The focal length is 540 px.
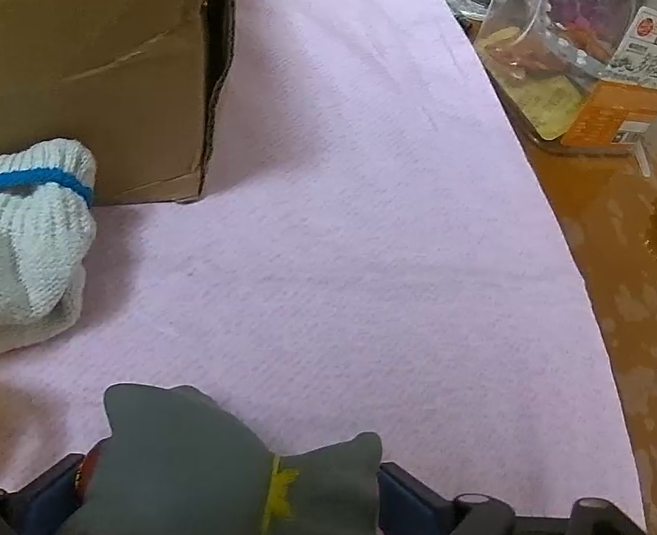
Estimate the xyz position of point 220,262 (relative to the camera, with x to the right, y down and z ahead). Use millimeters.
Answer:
(-38, -2, 194)

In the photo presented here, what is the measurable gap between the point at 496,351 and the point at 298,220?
90mm

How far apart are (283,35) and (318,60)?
0.027 m

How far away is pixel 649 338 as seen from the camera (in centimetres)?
22.7

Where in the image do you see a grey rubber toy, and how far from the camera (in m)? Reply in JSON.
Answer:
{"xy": [231, 506], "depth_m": 0.105}

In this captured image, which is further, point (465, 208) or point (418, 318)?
point (465, 208)

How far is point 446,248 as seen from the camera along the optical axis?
221 millimetres

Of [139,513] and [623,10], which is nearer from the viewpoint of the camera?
[139,513]

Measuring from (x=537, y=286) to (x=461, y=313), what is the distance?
0.043m

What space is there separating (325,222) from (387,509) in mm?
124

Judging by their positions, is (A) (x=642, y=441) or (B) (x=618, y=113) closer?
(A) (x=642, y=441)

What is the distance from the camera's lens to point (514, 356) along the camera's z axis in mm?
200

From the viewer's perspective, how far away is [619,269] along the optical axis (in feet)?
0.810

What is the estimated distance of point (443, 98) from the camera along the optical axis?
0.918 ft

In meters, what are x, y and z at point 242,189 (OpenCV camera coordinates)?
(-0.033, -0.031, 0.215)

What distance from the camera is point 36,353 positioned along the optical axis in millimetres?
160

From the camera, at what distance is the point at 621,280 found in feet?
0.797

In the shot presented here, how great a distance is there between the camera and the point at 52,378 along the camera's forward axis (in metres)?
0.156
